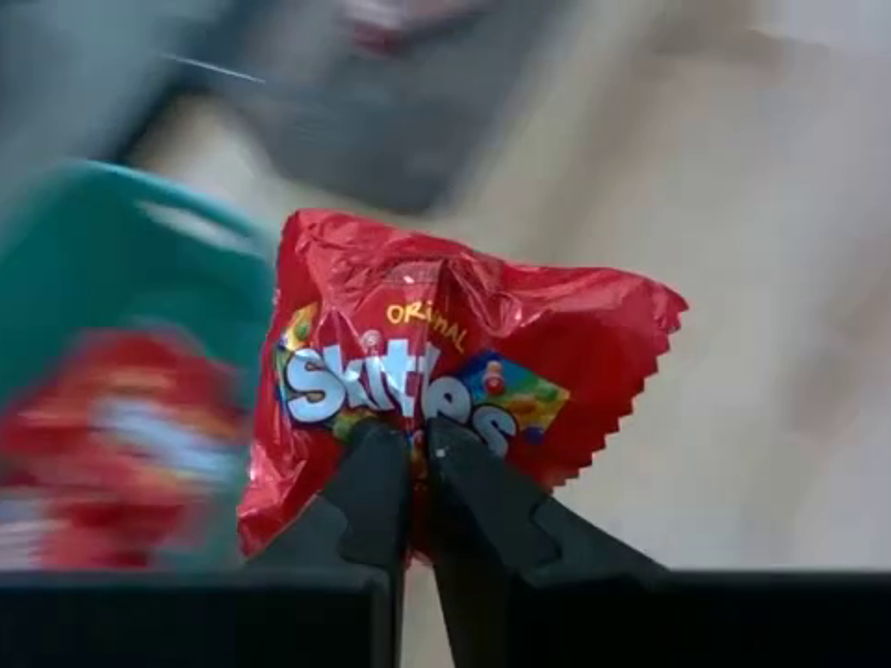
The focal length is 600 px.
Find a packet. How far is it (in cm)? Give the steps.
Pixel: (426, 331)
Edge pixels: (260, 377), (606, 434)
Apparent span = √((606 − 260)² + (434 − 377)²) = 351 px
Actual span ≈ 6.6 cm
Distance = focal length × actual span / apparent span = 600 × 6.6 / 351 = 11.3 cm
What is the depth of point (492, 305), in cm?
10.9
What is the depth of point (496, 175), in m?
0.280
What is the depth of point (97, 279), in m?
0.278
